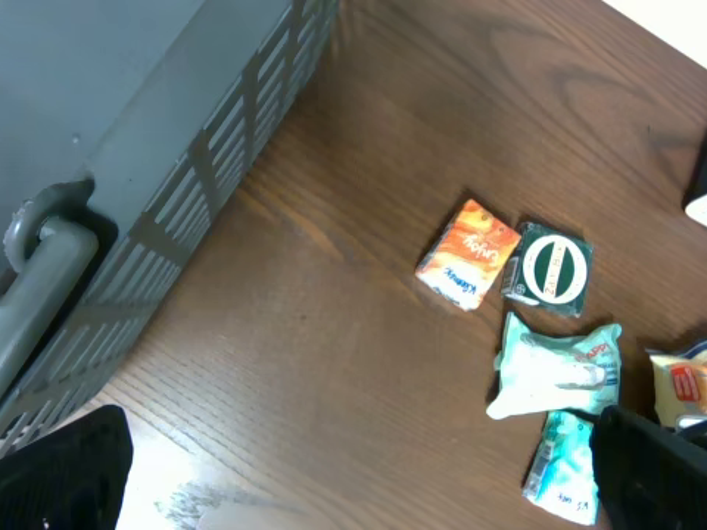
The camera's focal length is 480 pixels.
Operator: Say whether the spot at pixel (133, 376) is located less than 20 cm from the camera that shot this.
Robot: No.
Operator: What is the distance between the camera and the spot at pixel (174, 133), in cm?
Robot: 10.9 cm.
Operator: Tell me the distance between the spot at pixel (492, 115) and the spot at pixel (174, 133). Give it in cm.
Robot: 36.8 cm.
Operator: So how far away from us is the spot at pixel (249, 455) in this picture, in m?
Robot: 0.354 m.
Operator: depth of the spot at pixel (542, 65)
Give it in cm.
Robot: 43.7 cm.
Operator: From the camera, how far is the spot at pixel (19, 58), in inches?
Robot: 13.7 in.
